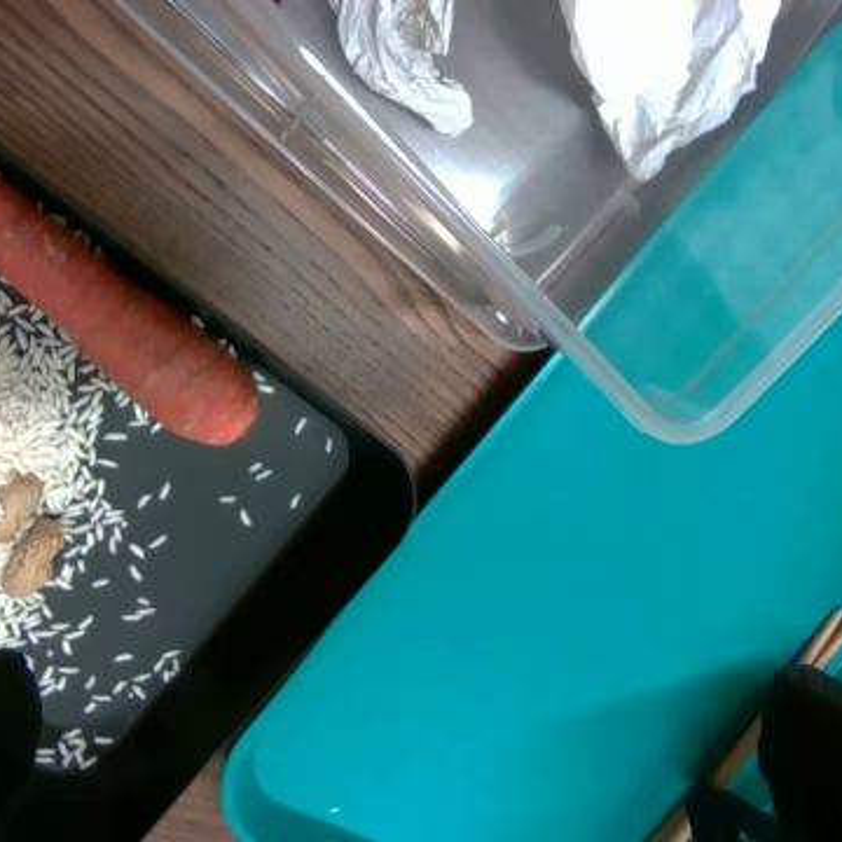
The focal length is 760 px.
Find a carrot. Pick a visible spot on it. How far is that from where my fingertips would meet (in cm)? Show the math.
Where the fingertips would meet: at (395, 692), depth ≈ 9.5 cm
Carrot: at (136, 337), depth ≈ 21.1 cm
Forward = object depth − fingertip depth = 21.1 − 9.5 = 11.6 cm
Right of the fingertips ≈ -7.3 cm
Down from the fingertips ≈ -5.7 cm
Straight-line distance = √(forward² + right² + down²) = √(11.6² + (-7.3)² + (-5.7)²) = 14.8 cm
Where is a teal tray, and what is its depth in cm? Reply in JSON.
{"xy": [511, 702], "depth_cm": 34.0}
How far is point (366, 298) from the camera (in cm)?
25.6
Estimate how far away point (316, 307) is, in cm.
25.2
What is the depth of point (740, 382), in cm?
18.8
